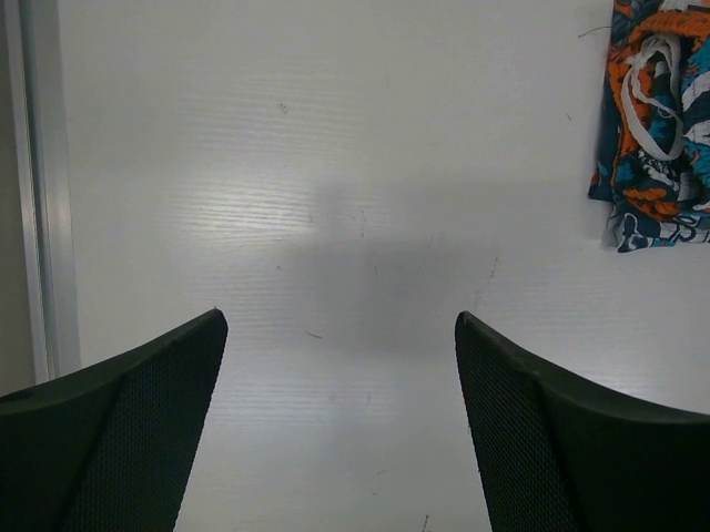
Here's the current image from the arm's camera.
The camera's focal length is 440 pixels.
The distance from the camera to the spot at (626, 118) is 313 mm.
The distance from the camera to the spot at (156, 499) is 99 mm.
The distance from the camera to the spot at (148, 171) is 311 mm.
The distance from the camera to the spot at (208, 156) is 313 mm.
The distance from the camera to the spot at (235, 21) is 303 mm.
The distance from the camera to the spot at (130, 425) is 87 mm.
